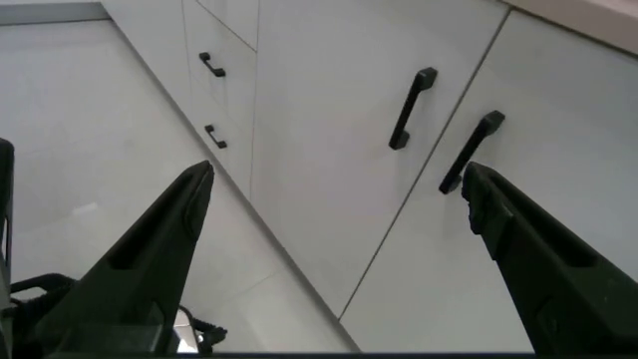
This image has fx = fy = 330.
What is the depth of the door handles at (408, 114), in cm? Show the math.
True size: about 9.9 cm
Opposite edges: (393, 149), (430, 67)
Apparent size = sqrt((430 - 393)^2 + (149 - 67)^2) = 90 px
Distance = focal length * true size / apparent size = 330 * 9.9 / 90 = 36.3 cm
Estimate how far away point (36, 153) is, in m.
1.033
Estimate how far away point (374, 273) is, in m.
0.548
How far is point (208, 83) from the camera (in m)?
0.844
